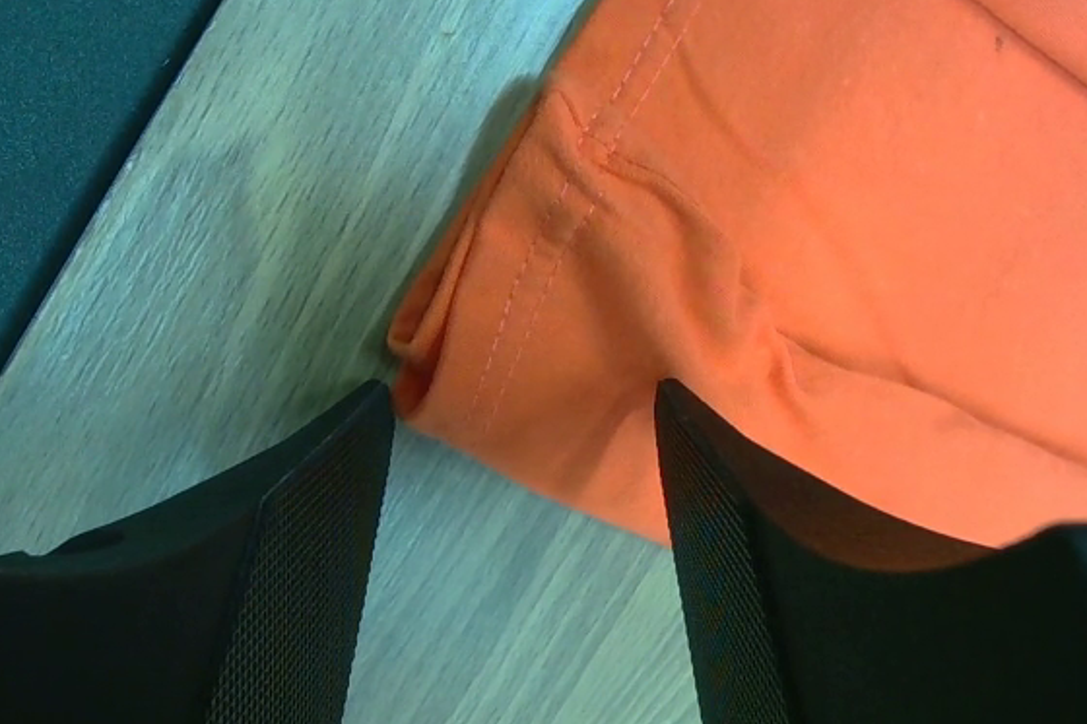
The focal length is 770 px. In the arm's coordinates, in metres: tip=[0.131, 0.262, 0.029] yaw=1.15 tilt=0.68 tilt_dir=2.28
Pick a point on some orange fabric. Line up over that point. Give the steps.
Orange fabric: pixel (835, 175)
Spot straight below the gripper: (512, 387)
Offset right in the image ≈ 0.077 m
Offset up in the image ≈ 0.039 m
Image right, in the arm's axes = (cos(yaw), sin(yaw)) = (cos(1.15), sin(1.15)) = (0.408, 0.913)
Image up, in the arm's axes = (-sin(yaw), cos(yaw)) = (-0.913, 0.408)
Move = offset right × image right + offset up × image up = 0.077 × (0.408, 0.913) + 0.039 × (-0.913, 0.408) = (-0.004, 0.086) m
New position = tip + move = (0.131, 0.262) + (-0.004, 0.086) = (0.127, 0.348) m
Distance to move = √((-0.004)² + 0.086²) = 0.086 m
Lined up before moving (within 0.02 m)? 0.086 ≥ 0.02, so no
